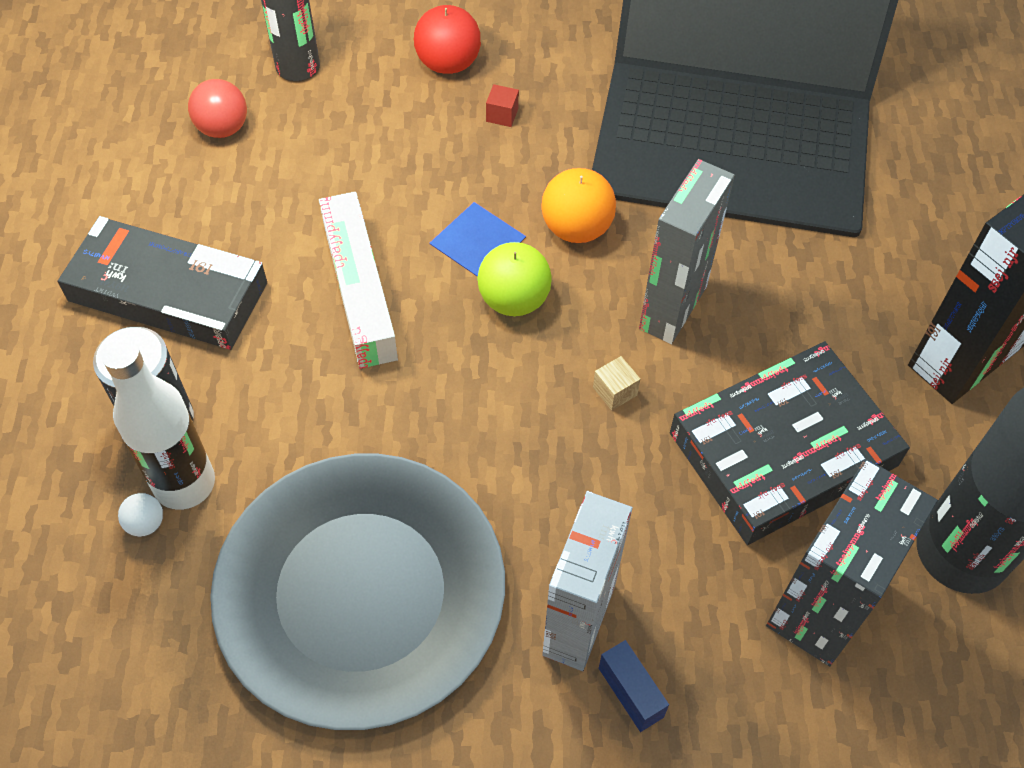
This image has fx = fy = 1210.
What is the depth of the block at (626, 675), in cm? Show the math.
Physical size ≈ 7.1 cm
Endpoints: (609, 650), (657, 721)
Apparent size = √((657 − 609)² + (721 − 650)²) = 86 px
Depth = focal length × physical size / apparent size = 1210 × 7.1 / 86 = 99.9 cm
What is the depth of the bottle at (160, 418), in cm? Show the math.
Physical size ≈ 5.8 cm
Endpoints: (123, 437), (185, 406)
Apparent size = √((185 − 123)² + (437 − 406)²) = 69 px
Depth = focal length × physical size / apparent size = 1210 × 5.8 / 69 = 101.7 cm
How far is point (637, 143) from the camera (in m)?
1.382
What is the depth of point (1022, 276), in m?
1.045
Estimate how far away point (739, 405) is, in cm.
117.3
